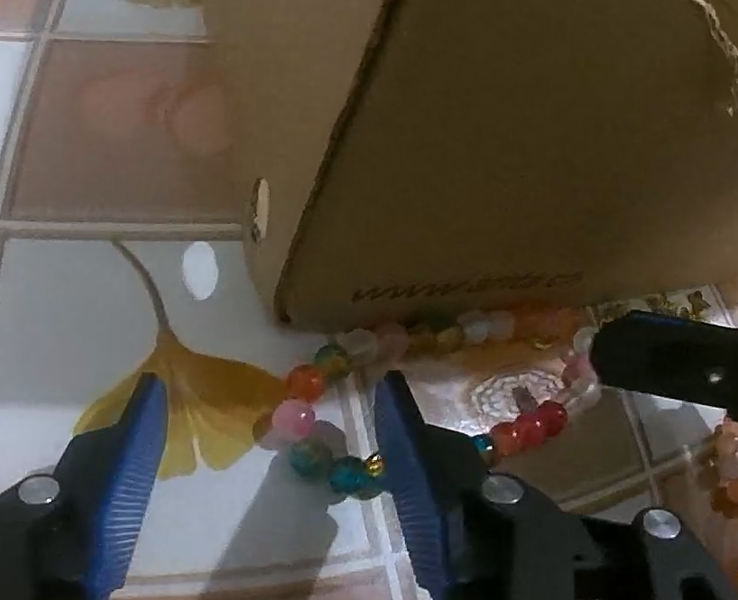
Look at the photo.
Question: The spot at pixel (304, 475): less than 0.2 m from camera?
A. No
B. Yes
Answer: B

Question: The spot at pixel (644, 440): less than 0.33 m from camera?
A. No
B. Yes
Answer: B

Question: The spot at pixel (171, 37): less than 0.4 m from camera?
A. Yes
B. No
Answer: A

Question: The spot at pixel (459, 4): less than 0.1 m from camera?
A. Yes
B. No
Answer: A

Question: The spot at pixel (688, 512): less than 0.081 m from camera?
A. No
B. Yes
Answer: A

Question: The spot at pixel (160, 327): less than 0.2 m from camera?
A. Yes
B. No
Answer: A

